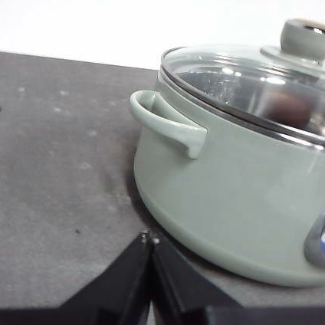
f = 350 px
Weighing the spot at (187, 250) against the spot at (209, 282) for camera distance, the nearer is the spot at (209, 282).
Between the spot at (201, 267) and the spot at (10, 265), the distance is 15.1 cm.
Between the spot at (209, 282) and the spot at (187, 250), the distance is 22.0 cm.
